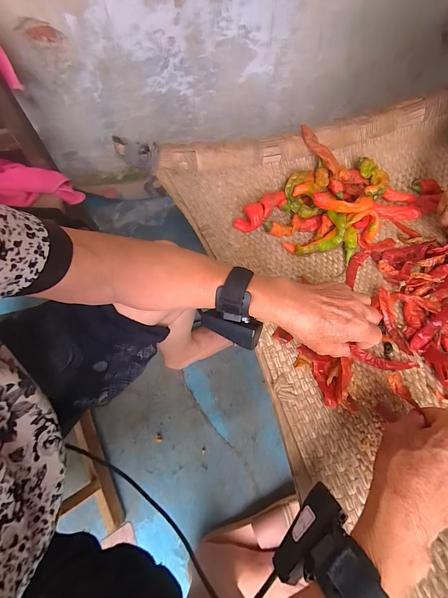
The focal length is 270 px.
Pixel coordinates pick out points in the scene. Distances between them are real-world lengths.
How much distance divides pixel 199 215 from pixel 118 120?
1.633 ft

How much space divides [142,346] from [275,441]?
44.1 centimetres

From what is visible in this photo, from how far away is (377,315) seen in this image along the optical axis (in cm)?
30.0

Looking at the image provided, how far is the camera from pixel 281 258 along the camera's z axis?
0.417 metres

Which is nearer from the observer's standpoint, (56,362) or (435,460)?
(435,460)

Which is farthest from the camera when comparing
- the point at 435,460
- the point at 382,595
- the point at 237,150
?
the point at 237,150

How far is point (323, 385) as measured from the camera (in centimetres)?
33.3

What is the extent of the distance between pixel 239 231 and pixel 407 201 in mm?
324

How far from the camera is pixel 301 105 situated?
794 millimetres

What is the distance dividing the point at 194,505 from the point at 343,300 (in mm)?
577

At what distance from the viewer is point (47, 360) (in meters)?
0.348

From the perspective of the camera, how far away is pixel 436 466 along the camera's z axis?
0.223m

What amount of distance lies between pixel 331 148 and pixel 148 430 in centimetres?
72.2

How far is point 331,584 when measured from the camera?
20.0cm

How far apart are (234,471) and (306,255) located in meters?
0.514

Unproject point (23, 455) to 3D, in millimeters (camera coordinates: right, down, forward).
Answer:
(-186, 142, 304)

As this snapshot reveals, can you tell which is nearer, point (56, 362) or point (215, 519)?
point (56, 362)

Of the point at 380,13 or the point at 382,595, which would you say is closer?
the point at 382,595

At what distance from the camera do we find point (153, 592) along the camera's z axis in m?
0.315

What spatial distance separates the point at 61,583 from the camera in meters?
0.329

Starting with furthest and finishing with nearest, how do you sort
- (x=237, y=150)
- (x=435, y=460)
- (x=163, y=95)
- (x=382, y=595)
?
1. (x=163, y=95)
2. (x=237, y=150)
3. (x=435, y=460)
4. (x=382, y=595)

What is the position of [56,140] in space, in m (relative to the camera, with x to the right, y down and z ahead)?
(-0.420, -0.410, 0.681)

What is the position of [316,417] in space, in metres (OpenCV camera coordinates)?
(0.110, 0.132, 0.321)
